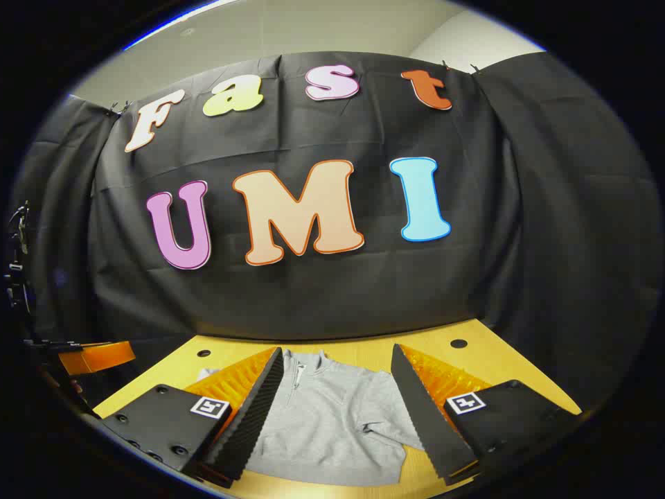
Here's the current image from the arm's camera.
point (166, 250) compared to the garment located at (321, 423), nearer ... garment located at (321, 423)
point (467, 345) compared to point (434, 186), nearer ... point (467, 345)
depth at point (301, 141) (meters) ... 0.619
